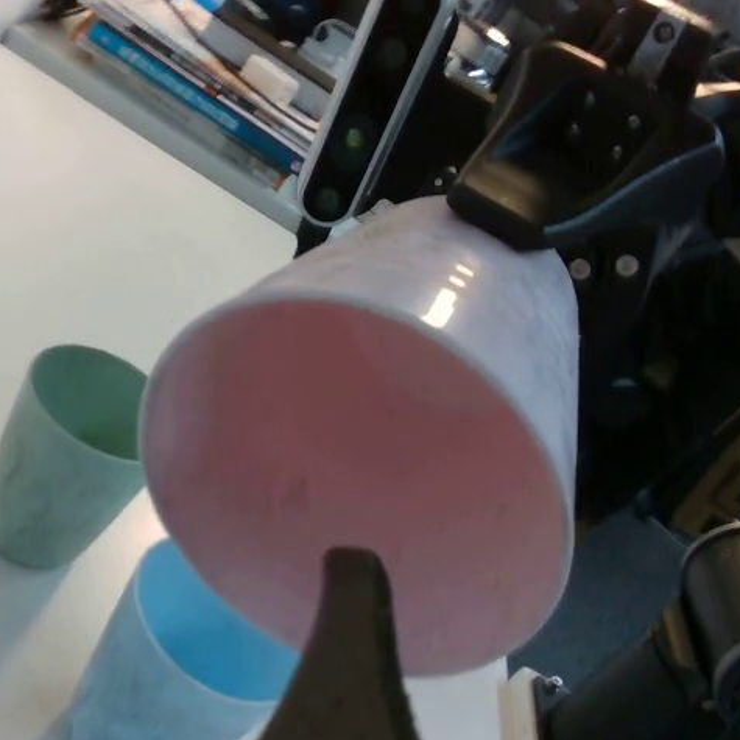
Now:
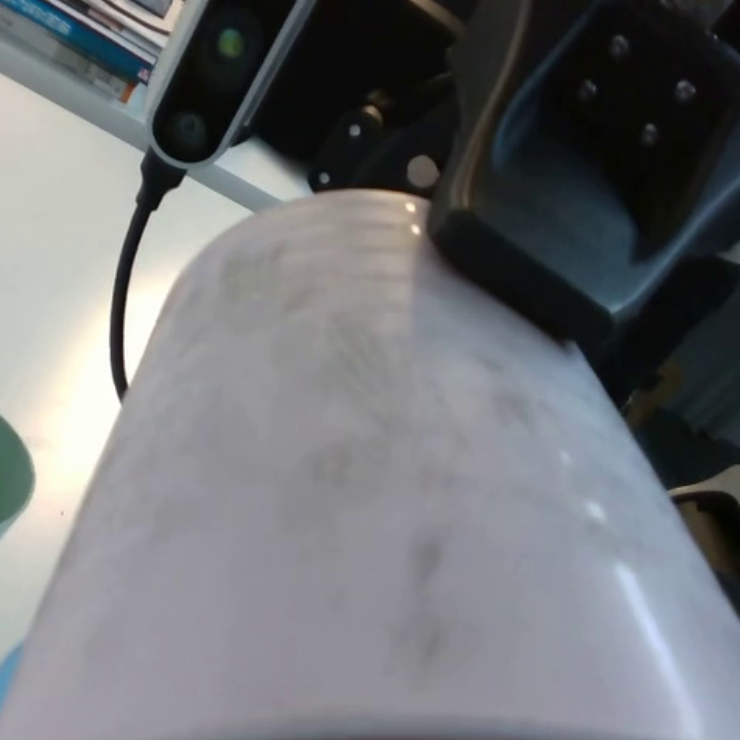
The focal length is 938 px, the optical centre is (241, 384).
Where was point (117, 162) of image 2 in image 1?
[267, 234]
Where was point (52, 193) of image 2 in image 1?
[208, 252]
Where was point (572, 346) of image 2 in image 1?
moved
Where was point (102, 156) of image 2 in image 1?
[254, 227]
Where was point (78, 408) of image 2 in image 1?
hidden
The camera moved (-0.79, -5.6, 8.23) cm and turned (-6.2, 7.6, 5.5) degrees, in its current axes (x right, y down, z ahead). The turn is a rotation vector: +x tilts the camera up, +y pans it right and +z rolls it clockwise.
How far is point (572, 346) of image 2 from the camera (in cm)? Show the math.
Match in image 1: it moved, so can't triangulate
Depth by eye ≈ 12.2 cm
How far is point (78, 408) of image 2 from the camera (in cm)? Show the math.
Match in image 1: hidden, so can't triangulate
Depth by eye ≈ 59.3 cm
